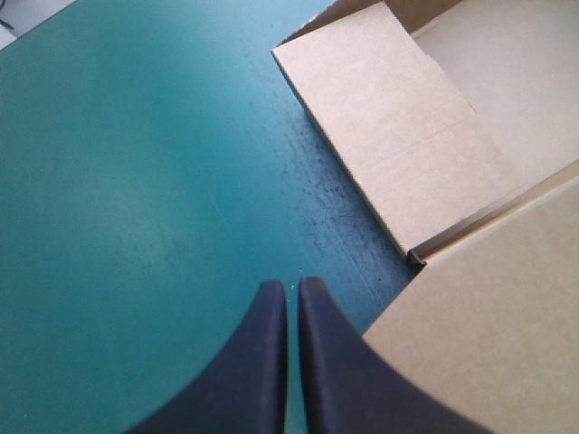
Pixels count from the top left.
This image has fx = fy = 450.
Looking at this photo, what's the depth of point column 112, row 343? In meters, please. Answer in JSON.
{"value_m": 0.415}
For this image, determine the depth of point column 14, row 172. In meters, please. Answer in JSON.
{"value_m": 0.495}
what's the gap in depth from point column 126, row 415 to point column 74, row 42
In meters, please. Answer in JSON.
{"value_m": 0.114}
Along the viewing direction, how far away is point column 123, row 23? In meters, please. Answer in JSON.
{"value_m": 0.505}
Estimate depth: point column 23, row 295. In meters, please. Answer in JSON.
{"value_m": 0.457}
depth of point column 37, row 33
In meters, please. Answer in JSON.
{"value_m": 0.534}
